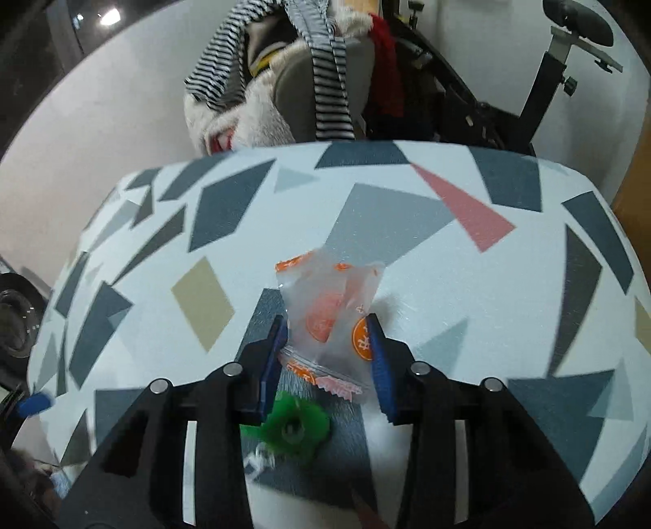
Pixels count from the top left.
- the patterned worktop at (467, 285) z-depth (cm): 16
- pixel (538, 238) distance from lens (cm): 16
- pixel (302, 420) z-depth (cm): 11
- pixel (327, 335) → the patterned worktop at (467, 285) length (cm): 11
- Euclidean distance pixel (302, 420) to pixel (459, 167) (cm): 27
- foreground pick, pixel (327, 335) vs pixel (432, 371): pixel (432, 371)
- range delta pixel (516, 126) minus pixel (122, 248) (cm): 18
